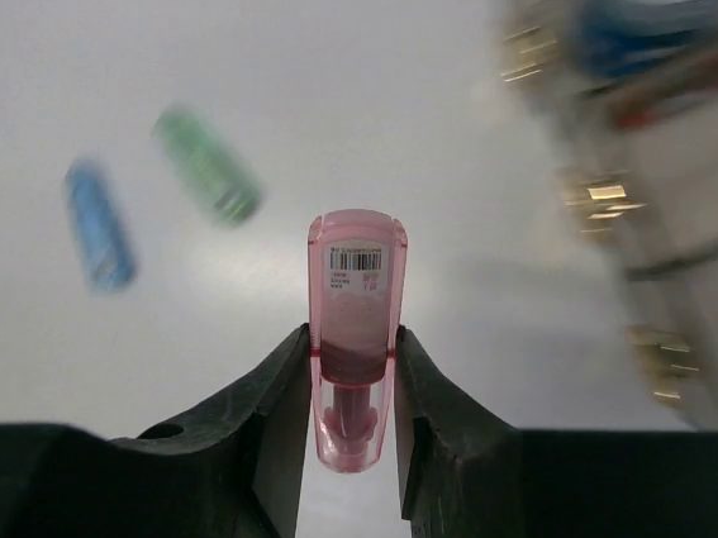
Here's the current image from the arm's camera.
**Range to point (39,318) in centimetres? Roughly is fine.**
About 32 cm.

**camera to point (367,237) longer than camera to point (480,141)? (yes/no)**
No.

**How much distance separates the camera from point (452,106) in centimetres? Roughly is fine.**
About 27 cm.

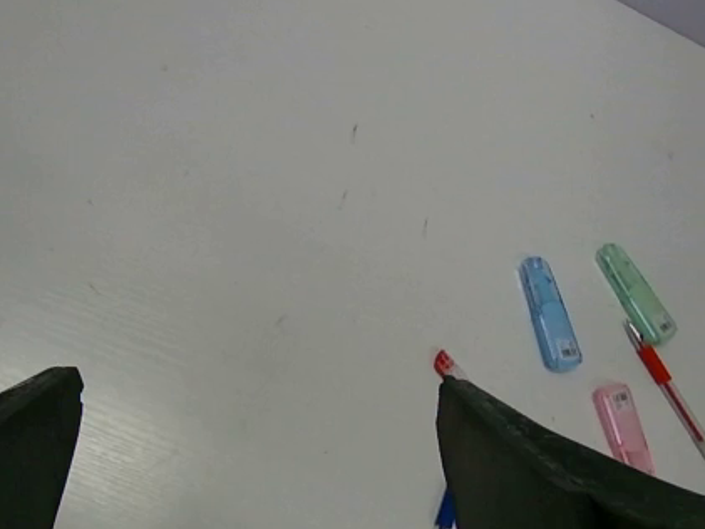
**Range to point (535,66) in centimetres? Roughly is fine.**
About 58 cm.

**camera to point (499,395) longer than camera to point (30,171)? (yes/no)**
Yes.

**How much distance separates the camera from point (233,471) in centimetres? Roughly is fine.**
About 37 cm.

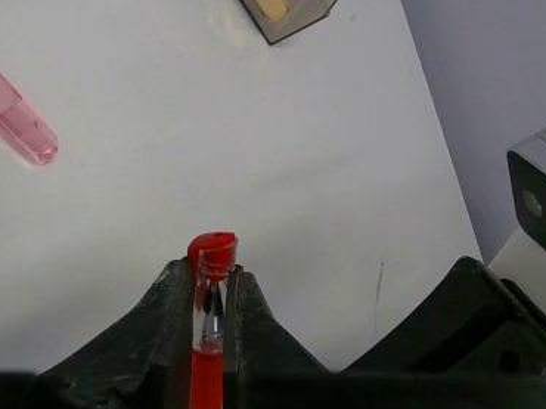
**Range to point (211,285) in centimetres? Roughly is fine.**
About 13 cm.

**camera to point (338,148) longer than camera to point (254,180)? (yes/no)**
Yes.

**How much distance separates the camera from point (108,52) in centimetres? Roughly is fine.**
About 38 cm.

